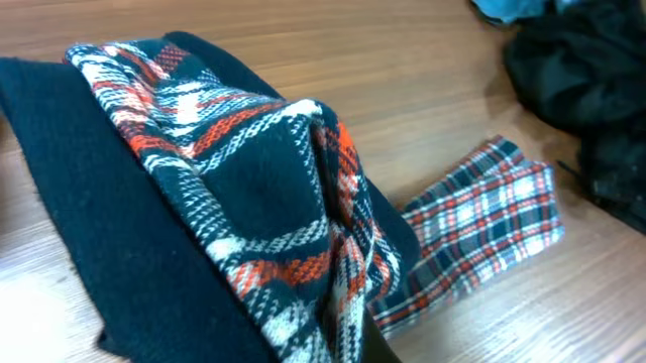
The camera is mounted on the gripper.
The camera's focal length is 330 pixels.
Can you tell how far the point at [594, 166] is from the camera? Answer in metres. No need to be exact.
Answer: Approximately 0.45 metres
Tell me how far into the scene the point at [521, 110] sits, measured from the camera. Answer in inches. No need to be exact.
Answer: Approximately 19 inches
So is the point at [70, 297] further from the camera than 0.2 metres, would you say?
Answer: Yes
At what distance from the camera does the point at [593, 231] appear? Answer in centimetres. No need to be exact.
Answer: Approximately 47 centimetres
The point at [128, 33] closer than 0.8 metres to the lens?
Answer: Yes
